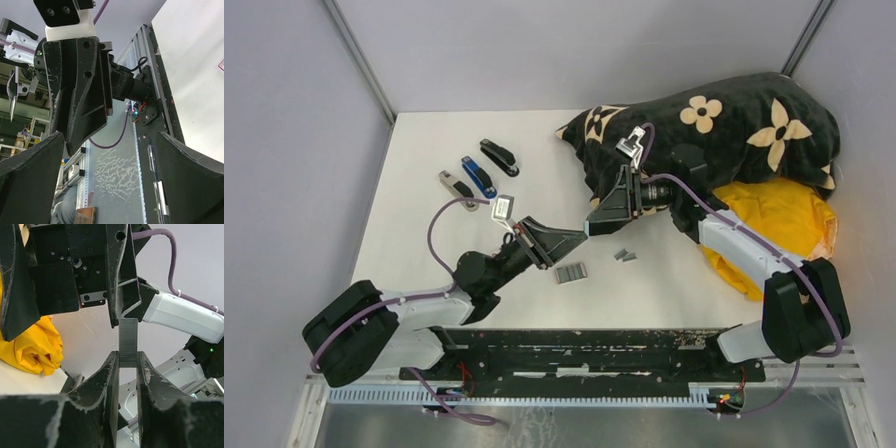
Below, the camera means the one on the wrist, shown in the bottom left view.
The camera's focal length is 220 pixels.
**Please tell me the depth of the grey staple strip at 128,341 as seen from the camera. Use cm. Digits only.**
14.3

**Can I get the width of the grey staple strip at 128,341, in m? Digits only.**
0.012

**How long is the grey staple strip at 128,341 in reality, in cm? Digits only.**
3.2

